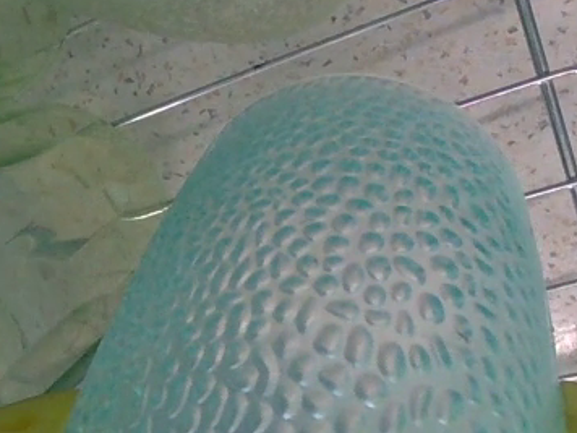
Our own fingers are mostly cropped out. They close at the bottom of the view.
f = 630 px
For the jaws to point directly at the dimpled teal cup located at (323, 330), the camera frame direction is up.
